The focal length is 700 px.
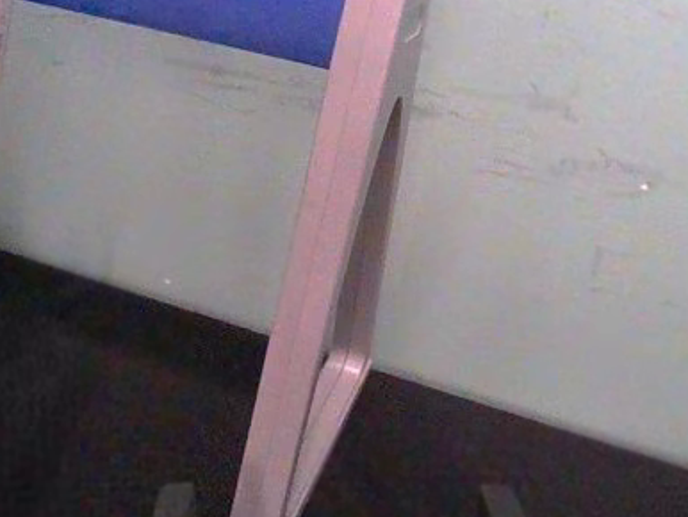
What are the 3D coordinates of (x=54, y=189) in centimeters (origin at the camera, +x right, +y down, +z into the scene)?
(-19.7, -4.7, 46.8)

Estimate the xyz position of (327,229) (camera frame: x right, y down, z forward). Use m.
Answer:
(-0.007, -0.011, 0.261)

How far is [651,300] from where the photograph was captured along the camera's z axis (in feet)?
1.277

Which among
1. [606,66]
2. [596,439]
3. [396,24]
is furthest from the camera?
[596,439]

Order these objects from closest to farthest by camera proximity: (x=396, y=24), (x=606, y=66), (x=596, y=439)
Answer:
(x=396, y=24)
(x=606, y=66)
(x=596, y=439)

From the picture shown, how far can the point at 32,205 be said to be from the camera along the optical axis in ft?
1.567

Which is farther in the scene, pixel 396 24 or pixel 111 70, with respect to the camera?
pixel 111 70

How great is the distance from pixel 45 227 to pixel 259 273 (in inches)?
6.32

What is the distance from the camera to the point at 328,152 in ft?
0.839

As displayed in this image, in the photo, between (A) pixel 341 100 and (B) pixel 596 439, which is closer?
(A) pixel 341 100

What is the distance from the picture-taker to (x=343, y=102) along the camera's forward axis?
25.1 cm

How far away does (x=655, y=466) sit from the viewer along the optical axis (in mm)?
410

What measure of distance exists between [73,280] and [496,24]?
31.7 centimetres

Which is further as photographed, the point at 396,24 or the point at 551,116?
the point at 551,116

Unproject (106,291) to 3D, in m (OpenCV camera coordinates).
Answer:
(-0.163, 0.023, 0.471)

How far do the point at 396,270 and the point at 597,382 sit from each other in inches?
5.28

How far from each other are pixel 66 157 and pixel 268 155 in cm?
14.3

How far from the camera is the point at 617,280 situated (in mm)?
389

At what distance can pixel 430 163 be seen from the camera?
39.1 centimetres

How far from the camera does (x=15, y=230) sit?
0.489m

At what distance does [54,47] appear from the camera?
426 millimetres

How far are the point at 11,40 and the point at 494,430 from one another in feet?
1.251

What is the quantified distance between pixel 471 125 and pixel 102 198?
24.4cm
